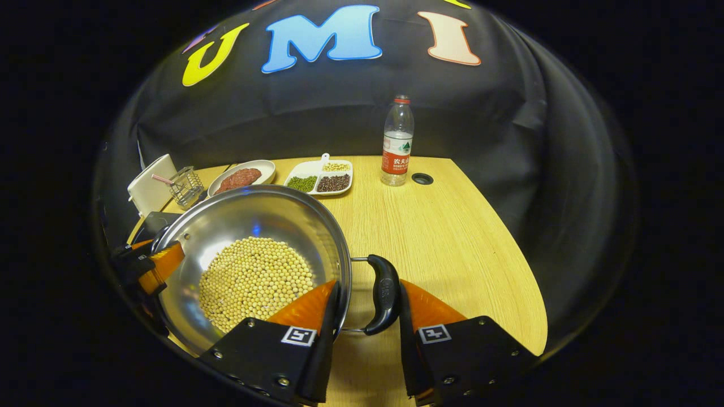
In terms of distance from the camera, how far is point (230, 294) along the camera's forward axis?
15.1 cm

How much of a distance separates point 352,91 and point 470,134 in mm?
378

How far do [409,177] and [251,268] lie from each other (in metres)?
0.400

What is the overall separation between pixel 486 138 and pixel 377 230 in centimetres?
49.7

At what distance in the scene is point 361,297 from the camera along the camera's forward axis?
205 millimetres

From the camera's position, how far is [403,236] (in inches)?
11.37

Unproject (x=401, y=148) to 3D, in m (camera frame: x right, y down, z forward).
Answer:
(0.077, -0.135, 0.343)

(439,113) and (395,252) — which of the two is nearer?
(395,252)

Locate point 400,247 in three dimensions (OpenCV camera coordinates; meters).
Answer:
(0.057, 0.070, 0.270)

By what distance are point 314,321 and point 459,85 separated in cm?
60.8

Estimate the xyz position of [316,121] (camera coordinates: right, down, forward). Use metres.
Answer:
(-0.134, -0.278, 0.450)

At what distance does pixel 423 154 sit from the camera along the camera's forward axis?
522 mm

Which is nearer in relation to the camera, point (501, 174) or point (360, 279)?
point (360, 279)

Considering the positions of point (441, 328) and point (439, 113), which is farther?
point (439, 113)

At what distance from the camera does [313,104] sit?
413 millimetres

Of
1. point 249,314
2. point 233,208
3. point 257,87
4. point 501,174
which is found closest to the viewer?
point 249,314

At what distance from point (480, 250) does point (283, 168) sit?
53.2 cm

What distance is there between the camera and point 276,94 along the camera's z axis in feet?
1.240

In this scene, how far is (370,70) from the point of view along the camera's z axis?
0.342 meters

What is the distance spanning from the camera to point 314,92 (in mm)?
386

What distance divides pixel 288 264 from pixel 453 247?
0.248 metres

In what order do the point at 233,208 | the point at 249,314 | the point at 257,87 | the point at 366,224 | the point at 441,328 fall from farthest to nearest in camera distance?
the point at 257,87 > the point at 366,224 > the point at 233,208 > the point at 249,314 > the point at 441,328

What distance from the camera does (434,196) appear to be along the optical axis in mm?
373
